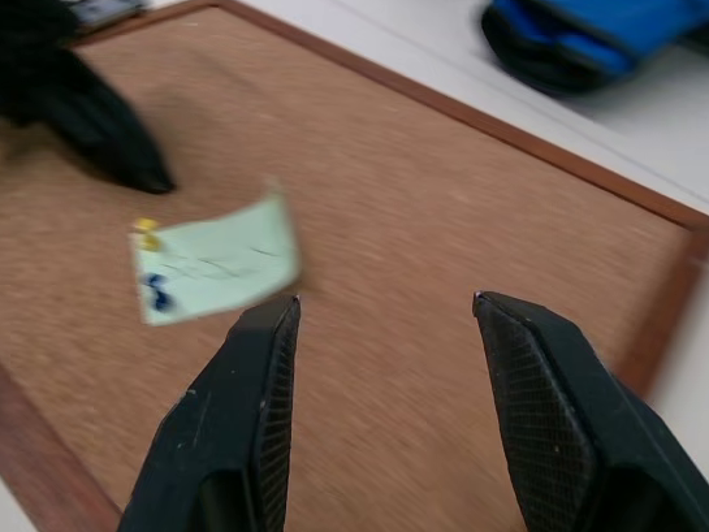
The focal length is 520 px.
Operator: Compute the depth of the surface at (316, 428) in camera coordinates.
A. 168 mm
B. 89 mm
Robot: A
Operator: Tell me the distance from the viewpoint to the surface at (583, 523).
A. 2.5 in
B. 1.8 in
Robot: A
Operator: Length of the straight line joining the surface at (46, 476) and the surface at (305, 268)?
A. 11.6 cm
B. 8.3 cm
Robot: A
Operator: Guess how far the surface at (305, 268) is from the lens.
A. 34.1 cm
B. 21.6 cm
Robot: B
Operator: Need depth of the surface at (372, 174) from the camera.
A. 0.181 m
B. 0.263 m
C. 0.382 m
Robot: B
